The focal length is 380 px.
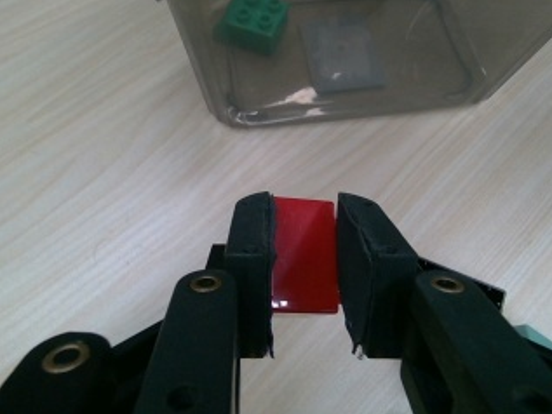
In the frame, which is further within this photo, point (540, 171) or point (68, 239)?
point (540, 171)

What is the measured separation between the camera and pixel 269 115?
0.237 m

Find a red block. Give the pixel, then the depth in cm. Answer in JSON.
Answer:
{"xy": [303, 254], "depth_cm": 10.7}

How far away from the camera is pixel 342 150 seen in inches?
9.64

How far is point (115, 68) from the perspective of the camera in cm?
27.2

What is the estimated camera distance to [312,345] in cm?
19.8

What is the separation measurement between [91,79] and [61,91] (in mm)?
22

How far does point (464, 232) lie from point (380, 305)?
171 mm

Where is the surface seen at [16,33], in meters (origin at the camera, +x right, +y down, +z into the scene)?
(-0.199, -0.133, 0.286)

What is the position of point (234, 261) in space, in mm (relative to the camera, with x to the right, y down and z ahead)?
(-9, 11, 77)

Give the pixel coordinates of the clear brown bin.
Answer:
[425,94]

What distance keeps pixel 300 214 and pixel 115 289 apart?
141 mm

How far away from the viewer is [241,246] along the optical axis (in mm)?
80

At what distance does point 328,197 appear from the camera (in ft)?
0.760

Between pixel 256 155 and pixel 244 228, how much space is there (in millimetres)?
160

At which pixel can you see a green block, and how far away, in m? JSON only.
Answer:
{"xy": [253, 21], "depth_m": 0.162}

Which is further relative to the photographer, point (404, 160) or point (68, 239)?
point (404, 160)

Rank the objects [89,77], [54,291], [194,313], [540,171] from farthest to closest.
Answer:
[89,77], [540,171], [54,291], [194,313]

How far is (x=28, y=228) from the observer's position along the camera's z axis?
0.730 ft

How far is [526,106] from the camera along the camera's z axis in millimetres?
261
